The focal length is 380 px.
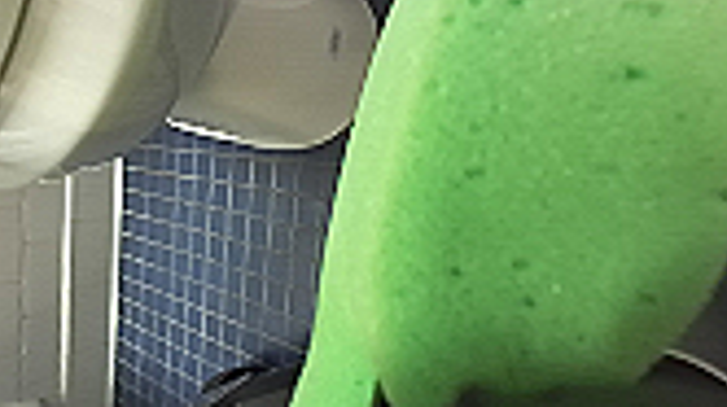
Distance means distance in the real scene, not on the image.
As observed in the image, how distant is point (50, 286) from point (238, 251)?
0.457 m

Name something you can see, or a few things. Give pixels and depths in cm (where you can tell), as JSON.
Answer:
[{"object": "sponge", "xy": [523, 194]}, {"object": "blue tiled floor", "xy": [216, 247], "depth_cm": 71.4}]

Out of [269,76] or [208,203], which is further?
[208,203]

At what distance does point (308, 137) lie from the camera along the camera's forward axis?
545 millimetres

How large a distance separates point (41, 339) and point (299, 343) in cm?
60.0

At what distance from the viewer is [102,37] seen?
0.636 ft

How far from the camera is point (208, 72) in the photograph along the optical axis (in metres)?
0.359

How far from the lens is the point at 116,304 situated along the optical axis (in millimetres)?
885

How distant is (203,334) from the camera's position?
2.447ft

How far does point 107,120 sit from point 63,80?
4.3cm

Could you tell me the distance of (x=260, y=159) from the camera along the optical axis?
0.655 m

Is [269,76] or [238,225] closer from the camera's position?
[269,76]

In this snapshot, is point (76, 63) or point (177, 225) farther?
point (177, 225)

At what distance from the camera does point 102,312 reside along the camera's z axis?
87.5cm

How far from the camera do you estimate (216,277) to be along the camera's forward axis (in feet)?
2.358

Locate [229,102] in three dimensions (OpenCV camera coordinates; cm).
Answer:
(-14.3, -10.8, 40.6)

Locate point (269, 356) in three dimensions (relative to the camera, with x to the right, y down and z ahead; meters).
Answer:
(-0.166, 0.271, 0.668)

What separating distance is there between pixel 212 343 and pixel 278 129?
0.481m
